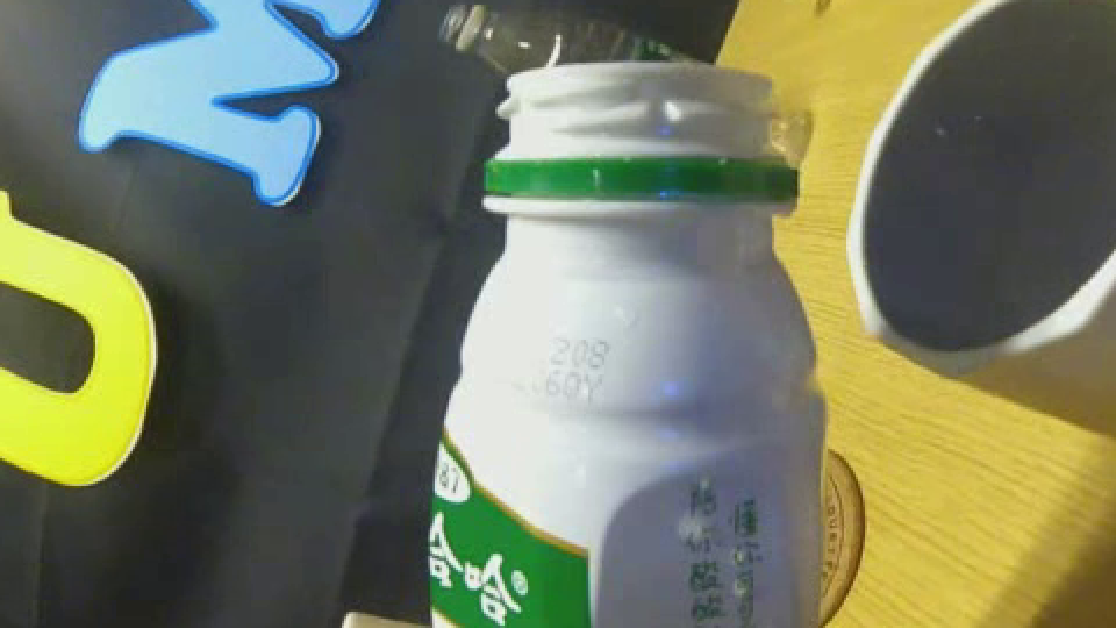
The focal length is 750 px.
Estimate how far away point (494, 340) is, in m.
0.089
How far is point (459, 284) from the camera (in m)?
0.713
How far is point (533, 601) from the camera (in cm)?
8.3
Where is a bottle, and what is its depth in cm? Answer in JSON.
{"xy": [628, 508], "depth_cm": 8.0}
